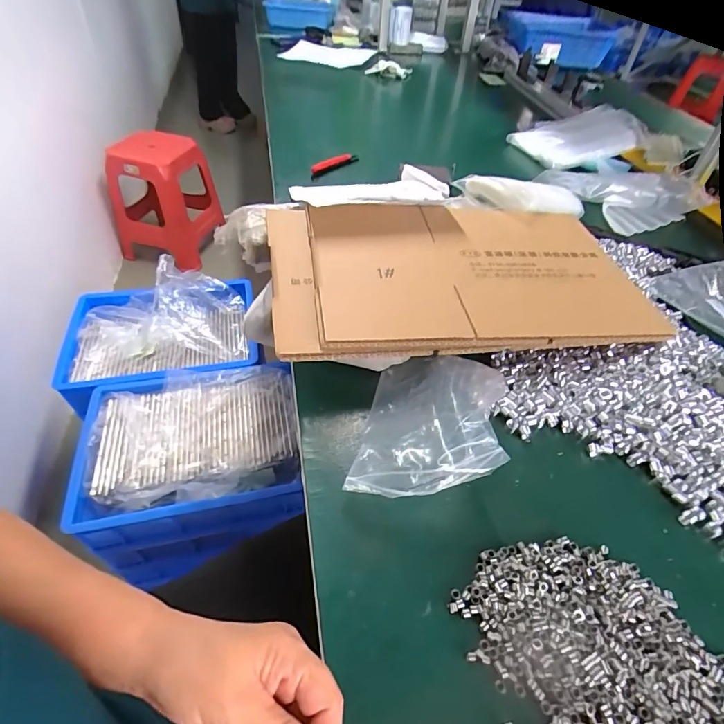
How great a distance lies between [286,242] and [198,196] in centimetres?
180.6

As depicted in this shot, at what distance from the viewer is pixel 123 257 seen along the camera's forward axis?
2064 millimetres

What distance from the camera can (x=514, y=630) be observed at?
1.038 ft

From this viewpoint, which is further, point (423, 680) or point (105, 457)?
point (105, 457)

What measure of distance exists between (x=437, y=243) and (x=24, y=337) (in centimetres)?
118.1

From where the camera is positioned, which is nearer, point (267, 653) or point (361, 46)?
point (267, 653)

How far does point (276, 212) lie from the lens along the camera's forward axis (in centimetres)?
62.4

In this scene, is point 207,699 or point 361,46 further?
point 361,46

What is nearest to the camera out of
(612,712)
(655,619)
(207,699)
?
(207,699)

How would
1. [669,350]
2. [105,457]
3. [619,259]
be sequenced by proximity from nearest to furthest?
1. [669,350]
2. [619,259]
3. [105,457]

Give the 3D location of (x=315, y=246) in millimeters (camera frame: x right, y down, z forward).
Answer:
(-62, -153, 561)

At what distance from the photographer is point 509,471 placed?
0.42 metres

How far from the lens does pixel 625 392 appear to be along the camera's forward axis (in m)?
0.47

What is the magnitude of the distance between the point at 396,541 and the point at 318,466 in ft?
0.33

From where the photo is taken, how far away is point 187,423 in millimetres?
846

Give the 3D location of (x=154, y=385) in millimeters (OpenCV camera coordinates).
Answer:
(-442, 51, 905)

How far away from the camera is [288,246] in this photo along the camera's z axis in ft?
1.84

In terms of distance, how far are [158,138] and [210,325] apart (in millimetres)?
1316

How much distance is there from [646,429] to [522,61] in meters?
1.22

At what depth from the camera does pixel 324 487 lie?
39.3 centimetres

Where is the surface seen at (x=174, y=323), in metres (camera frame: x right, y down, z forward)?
(-0.413, -0.084, 0.932)

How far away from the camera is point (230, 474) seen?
78.0 cm

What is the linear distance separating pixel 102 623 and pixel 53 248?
3.353 feet
